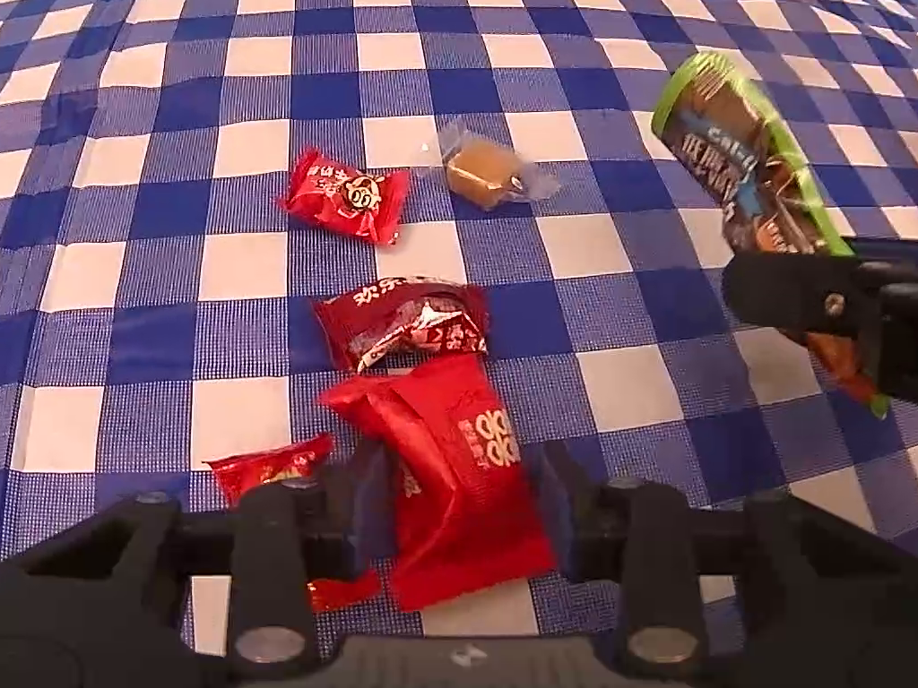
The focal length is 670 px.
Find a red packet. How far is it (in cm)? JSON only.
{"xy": [463, 486], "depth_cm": 13.9}
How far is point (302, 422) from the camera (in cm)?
17.6
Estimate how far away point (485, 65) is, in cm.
27.8
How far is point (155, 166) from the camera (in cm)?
22.5
